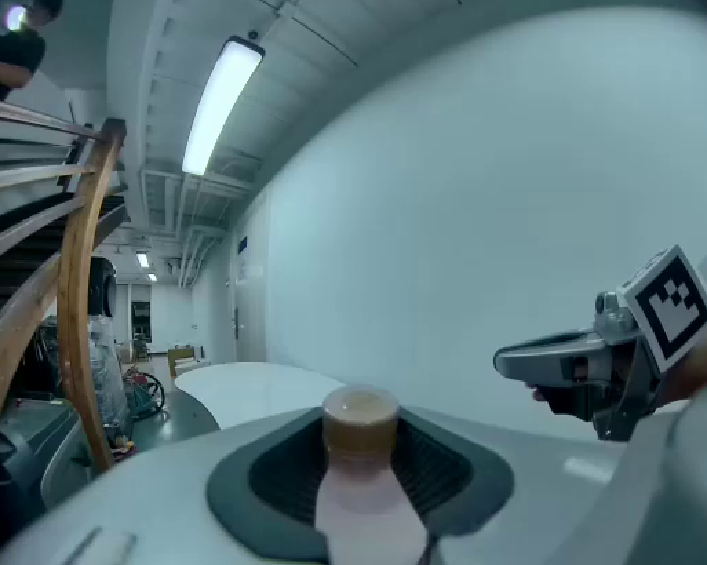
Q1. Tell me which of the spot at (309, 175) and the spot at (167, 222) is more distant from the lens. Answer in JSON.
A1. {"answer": "spot at (167, 222)"}

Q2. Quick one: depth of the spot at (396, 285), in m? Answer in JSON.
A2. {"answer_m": 0.702}

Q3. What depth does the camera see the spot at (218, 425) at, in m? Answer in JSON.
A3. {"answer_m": 0.450}

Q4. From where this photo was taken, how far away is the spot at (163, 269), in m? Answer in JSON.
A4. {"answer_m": 3.429}

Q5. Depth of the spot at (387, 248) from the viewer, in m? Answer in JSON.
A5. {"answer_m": 0.737}

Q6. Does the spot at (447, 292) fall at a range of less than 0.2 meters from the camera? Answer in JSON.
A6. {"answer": false}

